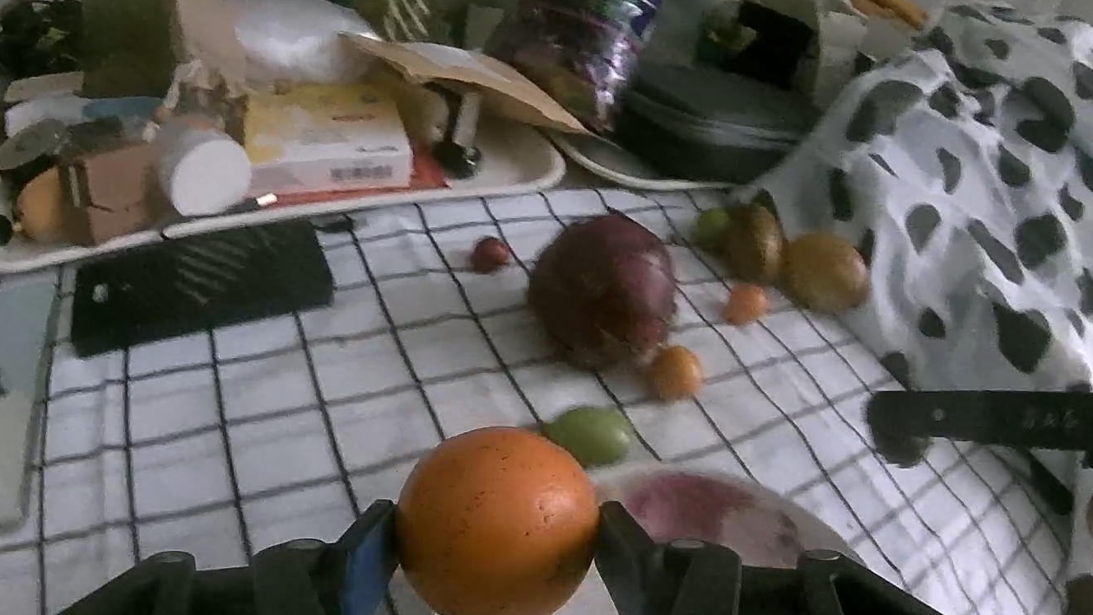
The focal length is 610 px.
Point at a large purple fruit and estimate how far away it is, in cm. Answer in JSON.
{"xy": [606, 288], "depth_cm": 27.3}
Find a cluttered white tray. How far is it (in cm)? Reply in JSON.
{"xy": [504, 181], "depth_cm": 43.2}
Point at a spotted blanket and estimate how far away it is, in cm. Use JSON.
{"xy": [997, 198], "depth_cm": 41.7}
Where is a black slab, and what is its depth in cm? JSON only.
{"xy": [199, 288], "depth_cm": 29.7}
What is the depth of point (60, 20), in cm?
45.8
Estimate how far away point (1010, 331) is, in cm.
32.9
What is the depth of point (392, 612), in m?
0.214
